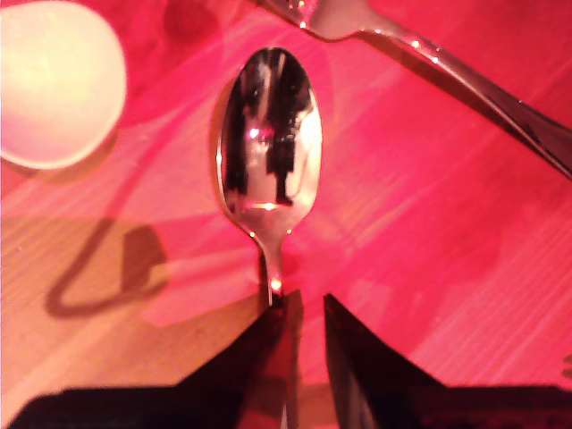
Find the distance between the point at column 446, row 338 and the camera. [m]
0.175m
Which is farther away in this picture, the point at column 355, row 149 or the point at column 230, row 404?
the point at column 355, row 149
So how far away from us is the point at column 408, row 278 in this picture (m)?
0.170m
Report the depth value at the point at column 519, row 315. [m]
0.184m
What distance separates the point at column 357, row 61 from the camera (m)?
0.160m
how far away is the point at column 391, row 301 from the camera in this shot
[m]
0.168m
